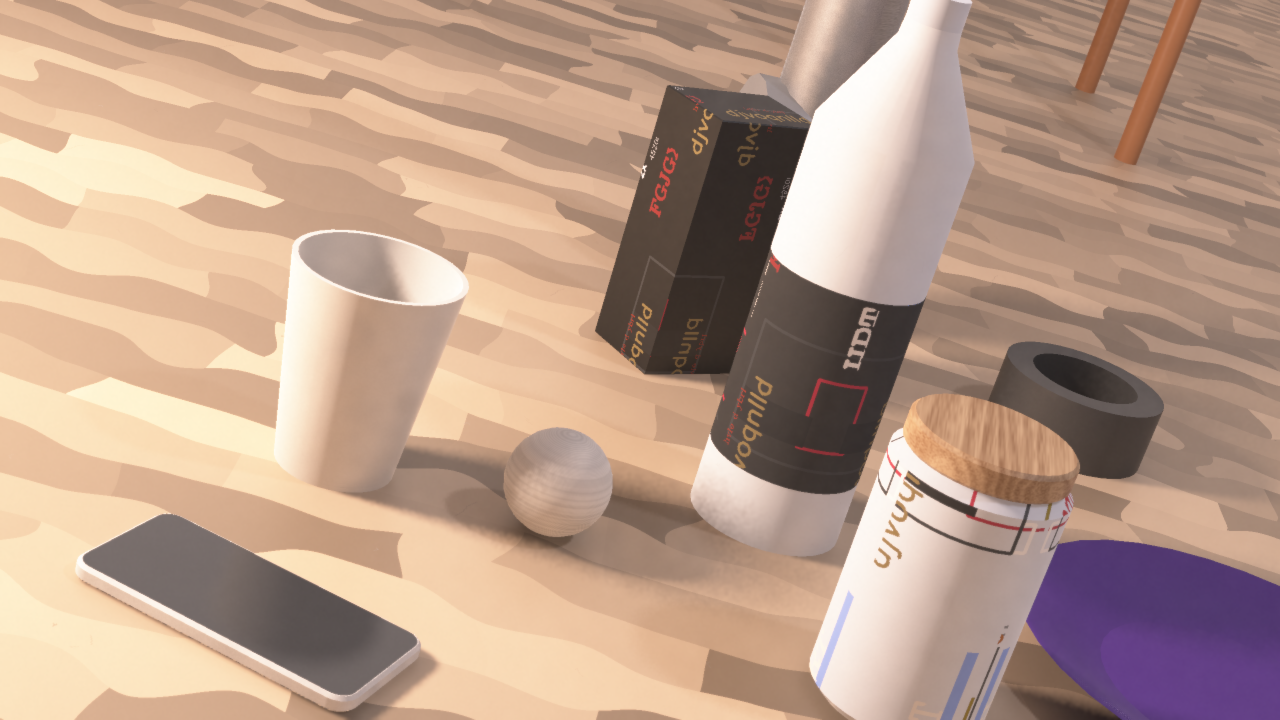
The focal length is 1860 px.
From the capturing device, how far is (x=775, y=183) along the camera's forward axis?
1191mm

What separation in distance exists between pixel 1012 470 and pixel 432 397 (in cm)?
38.8

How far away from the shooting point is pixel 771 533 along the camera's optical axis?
1.022 m

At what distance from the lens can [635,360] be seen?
121.4 centimetres

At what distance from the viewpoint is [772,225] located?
3.959 feet

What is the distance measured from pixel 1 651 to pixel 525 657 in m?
0.232

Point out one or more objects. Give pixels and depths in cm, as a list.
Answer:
- box (700, 229): 117.4 cm
- jar (945, 563): 84.0 cm

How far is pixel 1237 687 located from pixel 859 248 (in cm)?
32.8

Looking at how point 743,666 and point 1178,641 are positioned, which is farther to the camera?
point 1178,641

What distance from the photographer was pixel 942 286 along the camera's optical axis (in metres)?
1.565

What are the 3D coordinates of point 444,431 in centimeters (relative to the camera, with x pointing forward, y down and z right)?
(105.0, 4.0, -11.0)

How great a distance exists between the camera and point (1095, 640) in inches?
40.43

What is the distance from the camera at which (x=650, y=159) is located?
120.1cm

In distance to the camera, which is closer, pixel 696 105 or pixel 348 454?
pixel 348 454

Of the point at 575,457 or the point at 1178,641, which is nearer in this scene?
the point at 575,457

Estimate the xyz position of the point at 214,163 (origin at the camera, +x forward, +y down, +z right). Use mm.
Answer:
(1344, -142, -307)

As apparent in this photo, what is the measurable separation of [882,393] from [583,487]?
0.178 m

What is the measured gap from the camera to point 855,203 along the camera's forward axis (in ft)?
3.124
